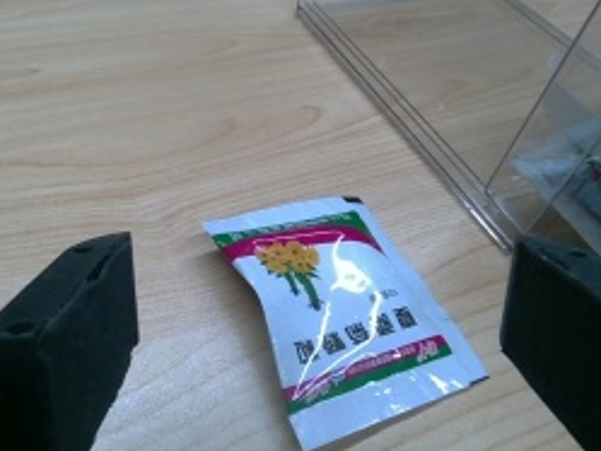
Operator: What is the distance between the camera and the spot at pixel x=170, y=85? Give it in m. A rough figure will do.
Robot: 0.24 m
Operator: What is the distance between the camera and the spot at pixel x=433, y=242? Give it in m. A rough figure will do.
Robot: 0.21 m
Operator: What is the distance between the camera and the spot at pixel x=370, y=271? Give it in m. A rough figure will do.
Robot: 0.18 m
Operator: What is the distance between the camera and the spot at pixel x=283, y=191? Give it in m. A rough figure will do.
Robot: 0.21 m
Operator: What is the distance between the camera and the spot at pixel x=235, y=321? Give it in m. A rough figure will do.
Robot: 0.17 m
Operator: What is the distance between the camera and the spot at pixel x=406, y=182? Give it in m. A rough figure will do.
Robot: 0.23 m
